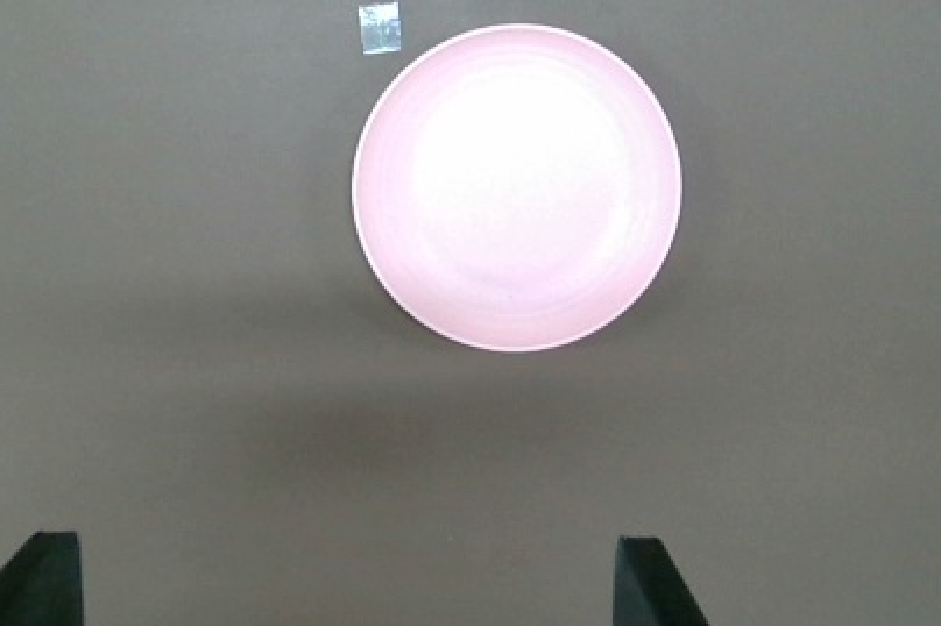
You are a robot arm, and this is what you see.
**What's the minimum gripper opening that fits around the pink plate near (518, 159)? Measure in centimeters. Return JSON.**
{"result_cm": 19.6}

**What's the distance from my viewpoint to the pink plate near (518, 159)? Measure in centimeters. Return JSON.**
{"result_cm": 55.4}

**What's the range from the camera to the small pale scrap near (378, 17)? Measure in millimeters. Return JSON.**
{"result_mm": 555}

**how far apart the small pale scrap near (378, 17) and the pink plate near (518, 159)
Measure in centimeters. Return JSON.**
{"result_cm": 12.2}

